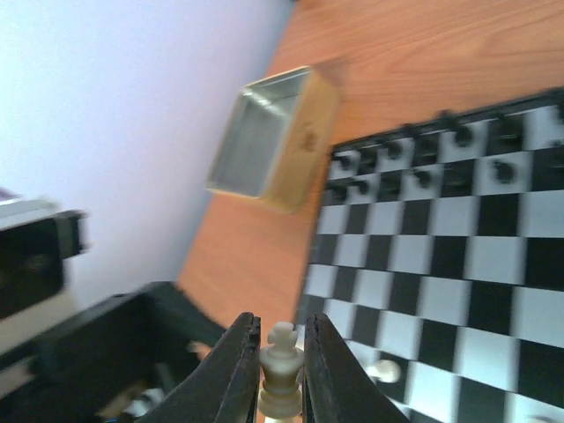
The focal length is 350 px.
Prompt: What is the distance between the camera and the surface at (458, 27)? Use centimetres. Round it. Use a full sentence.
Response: The range from the camera to the surface at (458, 27) is 34 cm.

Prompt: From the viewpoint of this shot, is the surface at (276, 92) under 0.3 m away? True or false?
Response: False.

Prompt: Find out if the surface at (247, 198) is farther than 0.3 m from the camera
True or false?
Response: True.

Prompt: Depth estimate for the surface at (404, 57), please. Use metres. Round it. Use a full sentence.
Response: In camera coordinates, the surface at (404, 57) has a depth of 0.38 m.

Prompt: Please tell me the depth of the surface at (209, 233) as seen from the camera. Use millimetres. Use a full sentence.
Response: Measured from the camera, the surface at (209, 233) is 611 mm away.

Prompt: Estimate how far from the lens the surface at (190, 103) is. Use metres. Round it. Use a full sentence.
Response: Looking through the camera, the surface at (190, 103) is about 0.64 m away.

